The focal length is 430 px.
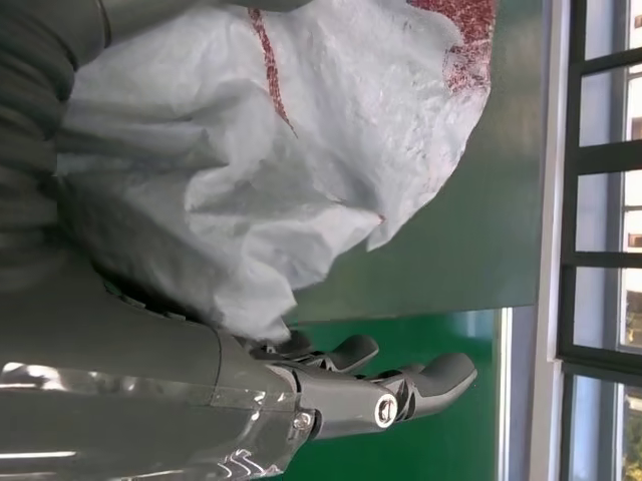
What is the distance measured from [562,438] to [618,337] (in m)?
0.734

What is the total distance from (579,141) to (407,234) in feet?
9.333

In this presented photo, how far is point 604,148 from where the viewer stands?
8.541ft

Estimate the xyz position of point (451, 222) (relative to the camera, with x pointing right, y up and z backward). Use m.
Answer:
(0.149, 0.020, -0.481)

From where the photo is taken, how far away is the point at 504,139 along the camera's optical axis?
1.838 feet

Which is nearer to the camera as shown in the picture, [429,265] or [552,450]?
[429,265]

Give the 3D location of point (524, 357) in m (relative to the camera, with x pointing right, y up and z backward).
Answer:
(1.233, -0.709, -2.521)

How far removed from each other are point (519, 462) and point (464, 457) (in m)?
2.357

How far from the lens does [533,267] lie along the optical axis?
636mm

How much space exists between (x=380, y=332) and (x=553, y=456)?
269.0cm

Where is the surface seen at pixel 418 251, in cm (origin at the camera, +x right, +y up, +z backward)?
(10.1, -1.1, -44.1)

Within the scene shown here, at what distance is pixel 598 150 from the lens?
2631 mm

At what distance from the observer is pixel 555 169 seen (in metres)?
2.633

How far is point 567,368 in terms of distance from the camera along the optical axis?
8.689 feet

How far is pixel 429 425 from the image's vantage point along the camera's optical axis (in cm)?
53.1

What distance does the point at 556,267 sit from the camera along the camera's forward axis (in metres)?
2.663

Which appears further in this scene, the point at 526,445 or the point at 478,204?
the point at 526,445

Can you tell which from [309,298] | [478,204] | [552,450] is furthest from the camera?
[552,450]

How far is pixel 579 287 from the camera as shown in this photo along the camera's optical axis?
2709 mm

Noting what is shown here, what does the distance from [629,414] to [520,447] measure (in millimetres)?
745

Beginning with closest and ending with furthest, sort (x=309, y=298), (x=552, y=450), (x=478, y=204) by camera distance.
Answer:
(x=309, y=298) → (x=478, y=204) → (x=552, y=450)

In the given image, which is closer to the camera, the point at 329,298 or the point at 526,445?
the point at 329,298

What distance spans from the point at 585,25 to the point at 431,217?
10.105ft
